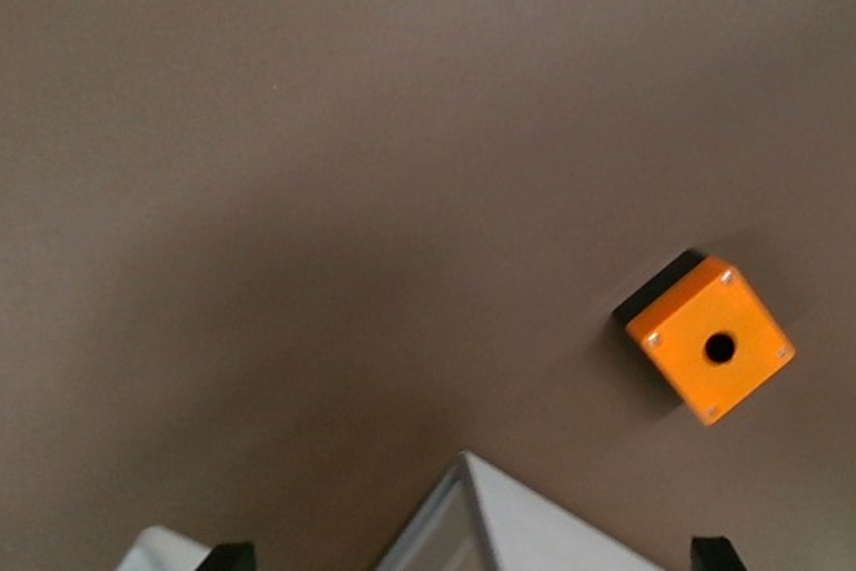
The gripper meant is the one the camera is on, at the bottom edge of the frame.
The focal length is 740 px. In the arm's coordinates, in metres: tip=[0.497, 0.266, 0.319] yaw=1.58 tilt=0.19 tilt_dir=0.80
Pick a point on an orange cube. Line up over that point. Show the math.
Orange cube: at (712, 341)
Spot straight below the gripper: (433, 255)
Error right in the image: about 0.174 m
Error up in the image: about -0.055 m
Image right, in the arm's axes = (cos(yaw), sin(yaw)) = (cos(1.58), sin(1.58)) = (-0.009, 1.000)
Image up, in the arm's axes = (-sin(yaw), cos(yaw)) = (-1.000, -0.009)
Move = error right * image right + error up * image up = 0.174 * (-0.009, 1.000) + (-0.055) * (-1.000, -0.009) = (0.053, 0.174) m
Target = tip + move = (0.497, 0.266) + (0.053, 0.174) = (0.550, 0.440) m
Distance to move = sqrt(0.053^2 + 0.174^2) = 0.182 m
Lined up already (within 0.02 m)? 0.182 >= 0.02, so no
